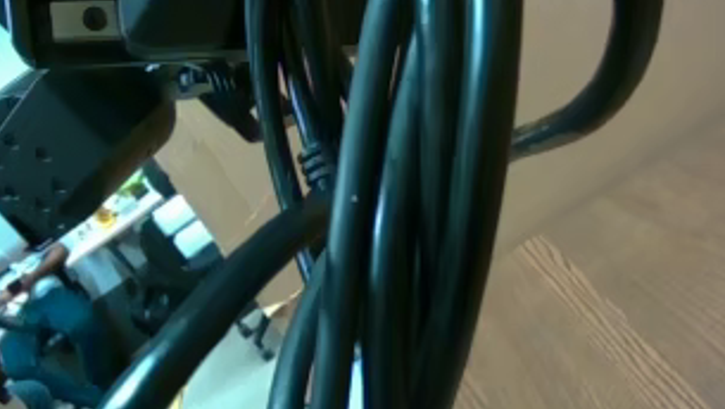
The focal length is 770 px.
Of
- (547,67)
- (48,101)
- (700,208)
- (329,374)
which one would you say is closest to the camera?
(329,374)

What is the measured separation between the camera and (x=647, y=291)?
0.81 m

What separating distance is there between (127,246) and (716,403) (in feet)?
10.82

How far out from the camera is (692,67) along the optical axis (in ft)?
3.33

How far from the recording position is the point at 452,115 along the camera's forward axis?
0.280ft

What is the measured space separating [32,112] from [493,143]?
23.3 cm

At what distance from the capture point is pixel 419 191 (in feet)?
0.29

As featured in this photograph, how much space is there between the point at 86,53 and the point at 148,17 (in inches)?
1.38

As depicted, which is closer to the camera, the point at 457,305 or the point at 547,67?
the point at 457,305

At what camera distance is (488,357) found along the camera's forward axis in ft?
2.82

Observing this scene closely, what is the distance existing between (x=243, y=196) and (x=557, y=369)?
1.471ft

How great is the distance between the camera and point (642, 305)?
2.596 feet

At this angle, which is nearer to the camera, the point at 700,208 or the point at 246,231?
the point at 700,208

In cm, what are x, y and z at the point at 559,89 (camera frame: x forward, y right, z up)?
(100.7, 24.6, 14.3)

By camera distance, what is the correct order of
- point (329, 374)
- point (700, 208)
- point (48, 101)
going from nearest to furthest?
point (329, 374), point (48, 101), point (700, 208)

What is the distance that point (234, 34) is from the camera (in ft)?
0.56

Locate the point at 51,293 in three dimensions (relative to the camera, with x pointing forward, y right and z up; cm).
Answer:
(337.9, -140.5, -40.1)

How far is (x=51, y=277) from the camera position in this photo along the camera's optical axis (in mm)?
3477

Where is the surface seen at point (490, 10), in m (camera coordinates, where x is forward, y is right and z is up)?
(0.082, 0.013, 0.020)

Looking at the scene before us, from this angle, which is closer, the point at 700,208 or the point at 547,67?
the point at 700,208

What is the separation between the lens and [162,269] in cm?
364.0

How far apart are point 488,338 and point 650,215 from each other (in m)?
0.24

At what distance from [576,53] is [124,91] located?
80.8cm
